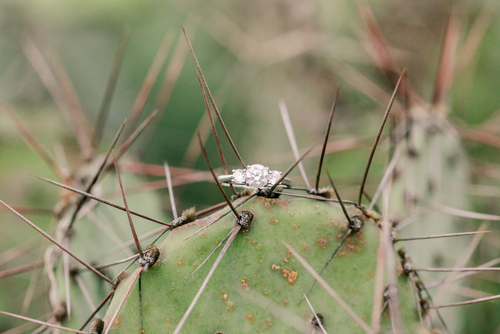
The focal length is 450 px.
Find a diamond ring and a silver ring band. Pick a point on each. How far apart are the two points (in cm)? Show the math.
Diamond ring: pixel (254, 177), depth ≈ 11.3 cm
Silver ring band: pixel (229, 178), depth ≈ 11.6 cm
Difference in the image plane ≈ 0.6 cm
Depth difference = 11.6 − 11.3 = 0.3 cm
Distance = √(difference in the image plane² + depth difference²) = √(0.6² + 0.3²) = 0.7 cm
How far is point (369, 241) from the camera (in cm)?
12.0
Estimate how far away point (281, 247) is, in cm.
11.6
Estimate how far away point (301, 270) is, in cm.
11.7
